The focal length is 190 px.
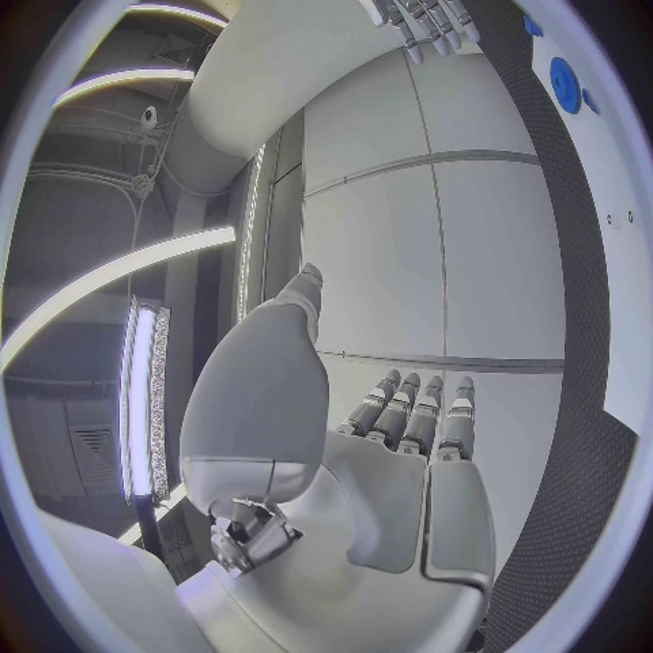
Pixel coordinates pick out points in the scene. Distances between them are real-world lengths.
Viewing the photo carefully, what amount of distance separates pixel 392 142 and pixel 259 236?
1.112 metres

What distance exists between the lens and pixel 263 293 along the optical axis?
4.822 feet

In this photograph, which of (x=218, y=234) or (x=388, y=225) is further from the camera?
(x=218, y=234)

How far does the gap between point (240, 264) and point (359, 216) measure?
92.1 centimetres

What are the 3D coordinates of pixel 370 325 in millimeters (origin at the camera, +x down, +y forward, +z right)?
(-12, 848, 191)

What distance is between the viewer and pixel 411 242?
72.1 centimetres

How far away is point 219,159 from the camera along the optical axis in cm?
106.5

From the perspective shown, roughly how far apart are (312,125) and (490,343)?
1.434m

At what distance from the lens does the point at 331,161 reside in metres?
0.910

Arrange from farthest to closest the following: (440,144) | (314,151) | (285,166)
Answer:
1. (285,166)
2. (314,151)
3. (440,144)

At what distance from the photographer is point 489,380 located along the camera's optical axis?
559 mm

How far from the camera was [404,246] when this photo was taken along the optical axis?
0.739m

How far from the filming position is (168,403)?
48.92 inches

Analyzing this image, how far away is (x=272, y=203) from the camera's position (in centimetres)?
138.7

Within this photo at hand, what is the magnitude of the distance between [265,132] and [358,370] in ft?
4.745

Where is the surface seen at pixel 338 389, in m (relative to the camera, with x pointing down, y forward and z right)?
(0.241, 0.899, 0.042)

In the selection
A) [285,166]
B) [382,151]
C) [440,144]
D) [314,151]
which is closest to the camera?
[440,144]

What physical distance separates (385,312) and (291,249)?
810 mm

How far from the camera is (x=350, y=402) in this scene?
86.1 centimetres

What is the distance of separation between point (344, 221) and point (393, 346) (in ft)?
1.834

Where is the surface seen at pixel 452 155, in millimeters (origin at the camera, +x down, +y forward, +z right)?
(-619, 572, 547)

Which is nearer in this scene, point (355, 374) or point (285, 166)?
point (355, 374)

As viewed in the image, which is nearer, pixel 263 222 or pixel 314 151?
pixel 314 151
